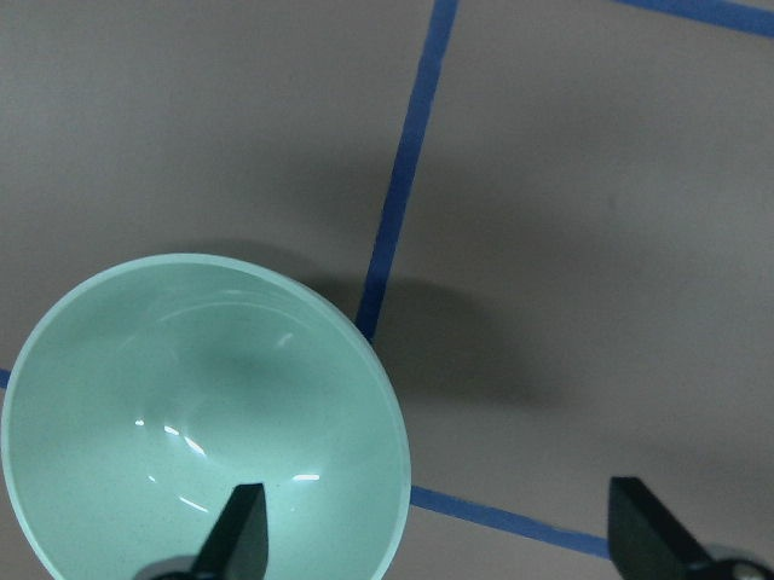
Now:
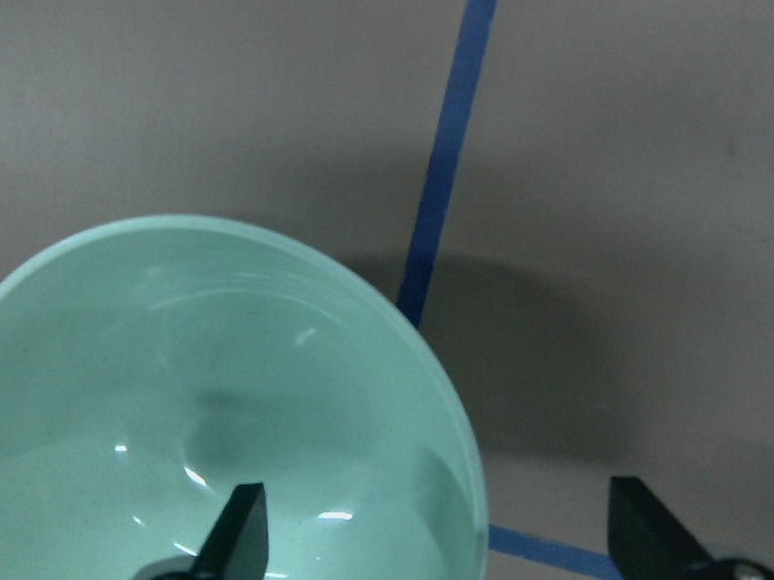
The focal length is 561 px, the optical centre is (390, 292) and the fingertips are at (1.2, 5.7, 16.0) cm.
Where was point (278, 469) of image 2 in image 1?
[261, 443]
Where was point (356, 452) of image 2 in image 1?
[322, 430]
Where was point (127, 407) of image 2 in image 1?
[143, 394]
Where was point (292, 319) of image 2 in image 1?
[273, 325]
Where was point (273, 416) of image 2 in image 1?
[258, 400]
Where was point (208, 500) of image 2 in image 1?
[206, 467]
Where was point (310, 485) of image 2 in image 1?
[285, 456]
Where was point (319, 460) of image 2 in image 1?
[294, 436]
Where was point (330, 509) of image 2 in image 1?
[301, 472]
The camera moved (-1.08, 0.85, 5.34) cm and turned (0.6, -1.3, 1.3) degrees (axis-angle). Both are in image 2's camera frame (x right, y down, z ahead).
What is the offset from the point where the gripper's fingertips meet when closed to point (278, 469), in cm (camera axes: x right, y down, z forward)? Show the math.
Match in image 1: (261, 443)
Lens distortion: small
Without the rotation = (261, 443) rotated by (-0.6, 1.3, -1.3) degrees = (277, 451)
Shift in y = 451 − 469 = -18 px
Pixels from centre = 451 − 292 = 159 px
Depth = (focal length × move down − pixels from centre × move ahead) ÷ shift = (561 × 0.85 − 159 × 5.34) ÷ (-18) = (476.85 − 849.06) ÷ (-18) = -372.21 ÷ (-18) = 20.7 cm
Right of the camera = (x − centre x) × depth ÷ focal length = (278 − 390) × 20.7 ÷ 561 = -4.1 cm
Down from the camera = (y − centre y) × depth ÷ focal length = (469 − 292) × 20.7 ÷ 561 = 6.5 cm
From the fingertips = (right, down, depth) − fingertips = (-4.1, 6.5, 20.7) − (1.2, 5.7, 16.0) = (-5.3, 0.8, 4.7) cm
Between the fingers? no
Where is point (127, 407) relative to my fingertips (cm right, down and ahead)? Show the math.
Match in image 1: (143, 394)
Lens distortion: small
Without the rotation = (143, 394) rotated by (-0.6, 1.3, -1.3) degrees = (160, 404)
Shift in x = 160 − 127 = 33 px
Pixels from centre = 160 − 390 = -230 px
Depth = (focal length × move right − pixels from centre × move ahead) ÷ shift = (561 × (-1.08) − (-230) × 5.34) ÷ 33 = (-605.88 − (-1228.2)) ÷ 33 = 622.32 ÷ 33 = 18.9 cm
Right of the camera = (x − centre x) × depth ÷ focal length = (127 − 390) × 18.9 ÷ 561 = -8.9 cm
Down from the camera = (y − centre y) × depth ÷ focal length = (407 − 292) × 18.9 ÷ 561 = 3.9 cm
From the fingertips = (right, down, depth) − fingertips = (-8.9, 3.9, 18.9) − (1.2, 5.7, 16.0) = (-10.1, -1.8, 2.9) cm
Between the fingers? no
